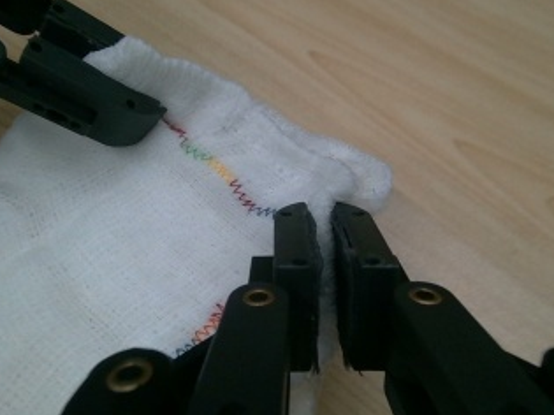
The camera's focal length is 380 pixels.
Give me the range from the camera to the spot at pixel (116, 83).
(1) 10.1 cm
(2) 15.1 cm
1

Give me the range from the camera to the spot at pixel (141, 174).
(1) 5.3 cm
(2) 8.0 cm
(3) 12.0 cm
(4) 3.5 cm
3

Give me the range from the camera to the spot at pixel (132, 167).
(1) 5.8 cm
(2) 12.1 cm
2

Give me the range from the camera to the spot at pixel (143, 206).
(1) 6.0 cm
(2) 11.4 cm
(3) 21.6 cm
2

